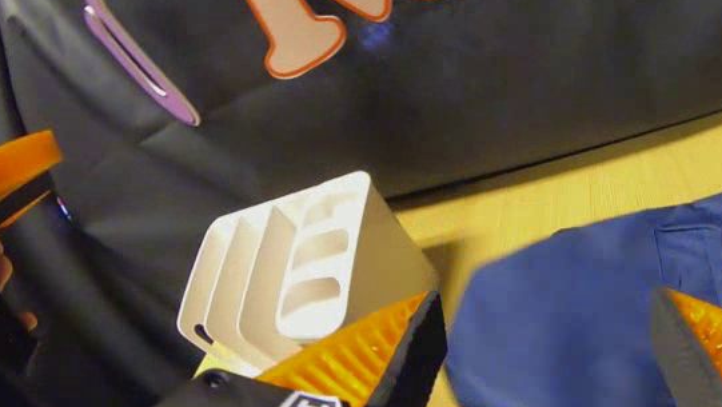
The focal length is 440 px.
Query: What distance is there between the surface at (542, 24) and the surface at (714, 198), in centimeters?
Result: 25.9 cm
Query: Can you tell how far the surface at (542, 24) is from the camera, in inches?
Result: 14.2 in
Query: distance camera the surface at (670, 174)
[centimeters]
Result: 38.9 cm
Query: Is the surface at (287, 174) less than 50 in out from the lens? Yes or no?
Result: yes
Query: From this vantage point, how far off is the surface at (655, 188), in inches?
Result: 15.4 in
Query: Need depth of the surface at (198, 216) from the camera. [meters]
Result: 0.802 m
